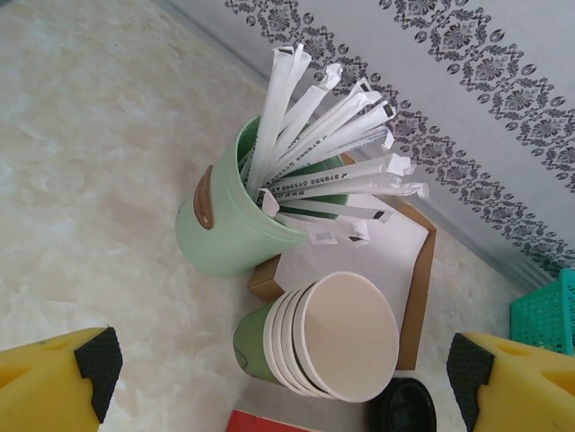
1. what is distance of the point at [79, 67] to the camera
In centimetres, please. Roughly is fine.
approximately 38cm
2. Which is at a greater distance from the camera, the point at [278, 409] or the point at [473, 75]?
the point at [473, 75]
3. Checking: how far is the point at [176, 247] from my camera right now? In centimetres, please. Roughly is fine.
approximately 37cm
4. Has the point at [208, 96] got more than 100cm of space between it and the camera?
nope
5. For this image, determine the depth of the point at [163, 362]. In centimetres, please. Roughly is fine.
approximately 32cm
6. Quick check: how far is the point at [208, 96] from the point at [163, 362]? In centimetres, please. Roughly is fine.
approximately 32cm
